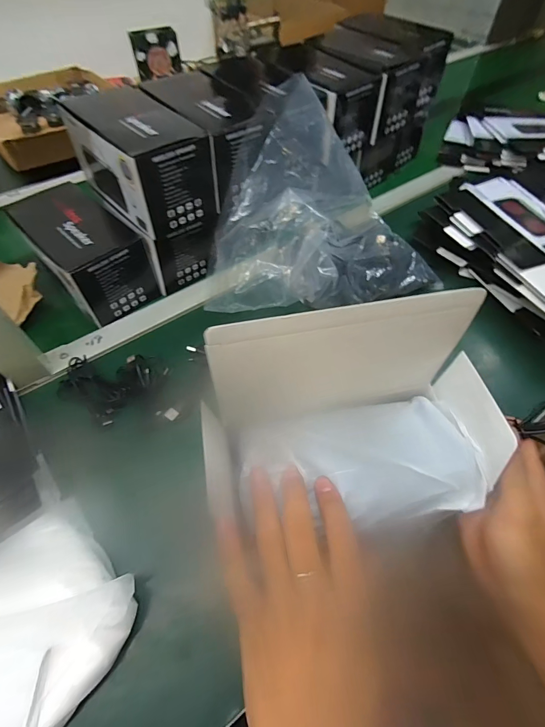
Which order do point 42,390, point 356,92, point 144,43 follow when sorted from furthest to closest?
point 144,43
point 356,92
point 42,390

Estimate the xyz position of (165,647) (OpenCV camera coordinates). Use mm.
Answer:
(-89, 237, 296)

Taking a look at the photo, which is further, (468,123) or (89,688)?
(468,123)

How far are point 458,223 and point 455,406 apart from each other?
0.382m

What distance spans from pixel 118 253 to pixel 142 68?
0.917m

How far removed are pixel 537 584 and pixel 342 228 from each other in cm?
50.7

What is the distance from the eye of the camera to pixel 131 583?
11.97 inches

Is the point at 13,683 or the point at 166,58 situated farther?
the point at 166,58

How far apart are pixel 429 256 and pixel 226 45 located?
106.4cm

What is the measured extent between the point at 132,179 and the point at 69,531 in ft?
1.244

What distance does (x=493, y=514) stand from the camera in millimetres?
270

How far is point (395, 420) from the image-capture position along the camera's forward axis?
309 millimetres

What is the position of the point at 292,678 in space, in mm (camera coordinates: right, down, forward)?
(11, 167, 188)

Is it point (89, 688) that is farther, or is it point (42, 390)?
point (42, 390)

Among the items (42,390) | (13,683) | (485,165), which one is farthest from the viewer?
(485,165)

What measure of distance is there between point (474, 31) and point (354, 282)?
1631 mm

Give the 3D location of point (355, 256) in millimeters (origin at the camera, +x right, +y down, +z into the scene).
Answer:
(110, -142, 471)

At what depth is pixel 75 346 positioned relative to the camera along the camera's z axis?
1.577ft

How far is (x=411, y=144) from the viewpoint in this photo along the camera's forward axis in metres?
0.763

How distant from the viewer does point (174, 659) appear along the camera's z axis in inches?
11.51

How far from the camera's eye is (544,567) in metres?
0.258

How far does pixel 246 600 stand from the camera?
218mm

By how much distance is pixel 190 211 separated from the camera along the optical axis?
0.472m
